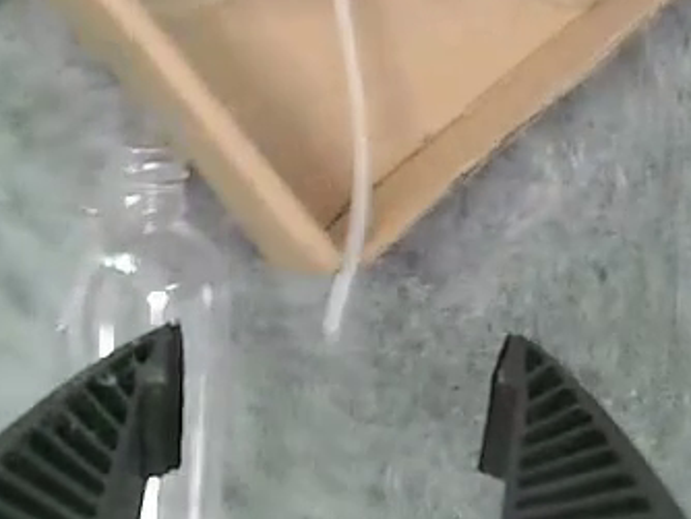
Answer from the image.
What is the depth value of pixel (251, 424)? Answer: approximately 0.234m
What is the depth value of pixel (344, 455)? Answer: approximately 0.240m
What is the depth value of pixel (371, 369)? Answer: approximately 0.241m
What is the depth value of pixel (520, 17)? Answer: approximately 0.250m
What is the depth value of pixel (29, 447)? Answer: approximately 0.104m
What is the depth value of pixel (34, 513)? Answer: approximately 0.096m
